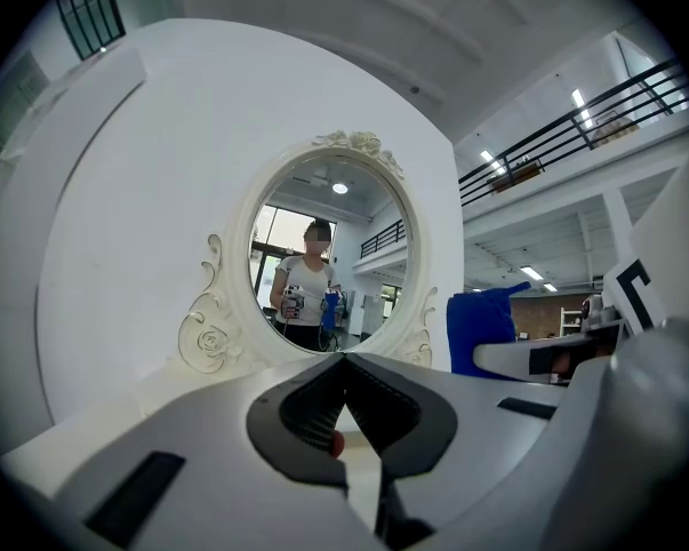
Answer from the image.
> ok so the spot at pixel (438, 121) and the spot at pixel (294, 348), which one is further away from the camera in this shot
The spot at pixel (438, 121)
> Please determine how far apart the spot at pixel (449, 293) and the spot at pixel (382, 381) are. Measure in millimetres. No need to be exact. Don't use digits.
Five hundred eighty-six millimetres
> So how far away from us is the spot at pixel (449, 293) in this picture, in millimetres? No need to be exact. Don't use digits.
Five hundred forty-five millimetres
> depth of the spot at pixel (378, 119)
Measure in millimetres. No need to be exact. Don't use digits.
Five hundred twenty-five millimetres
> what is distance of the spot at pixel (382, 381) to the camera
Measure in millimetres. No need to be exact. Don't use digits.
Seventy-three millimetres
